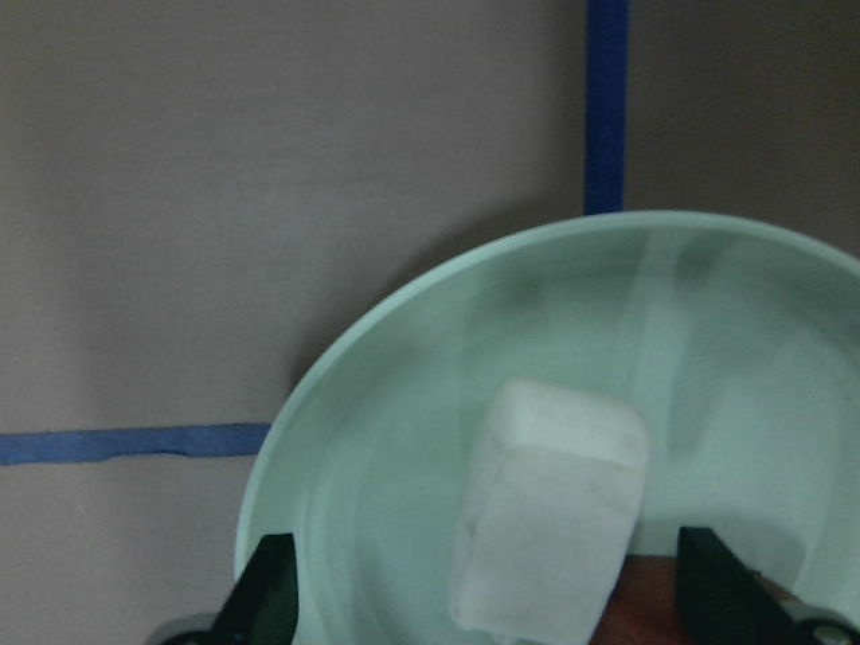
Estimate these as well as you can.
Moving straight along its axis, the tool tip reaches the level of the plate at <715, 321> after 13 millimetres.
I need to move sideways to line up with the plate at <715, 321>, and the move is 63 millimetres to the right.
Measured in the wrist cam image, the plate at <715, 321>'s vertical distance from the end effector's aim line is 57 millimetres up.
